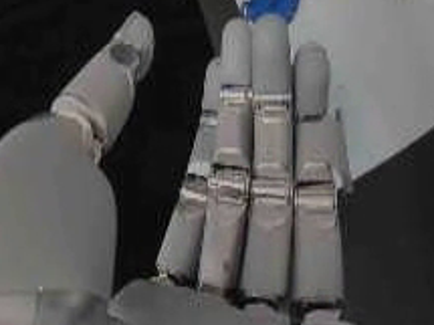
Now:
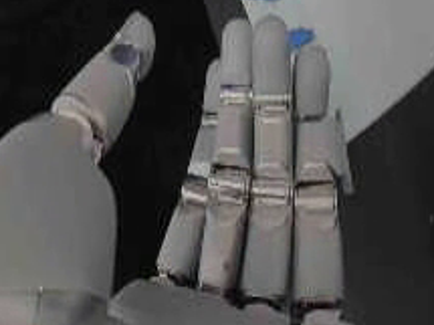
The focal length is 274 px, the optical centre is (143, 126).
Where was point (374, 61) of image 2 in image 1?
[383, 102]
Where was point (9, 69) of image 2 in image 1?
[6, 80]
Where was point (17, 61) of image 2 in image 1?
[14, 72]
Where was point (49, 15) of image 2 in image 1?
[47, 25]
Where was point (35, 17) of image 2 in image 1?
[33, 27]
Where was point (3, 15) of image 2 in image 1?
[0, 24]
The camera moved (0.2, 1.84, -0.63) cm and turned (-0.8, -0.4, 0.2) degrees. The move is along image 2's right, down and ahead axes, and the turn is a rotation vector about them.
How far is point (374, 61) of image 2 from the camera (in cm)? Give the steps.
Same point in image 1: (383, 102)
Lens distortion: too large to triangulate
Depth by eye ≈ 13.1 cm
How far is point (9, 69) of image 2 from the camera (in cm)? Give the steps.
Same point in image 1: (6, 80)
Lens distortion: too large to triangulate
Depth by eye ≈ 77.1 cm
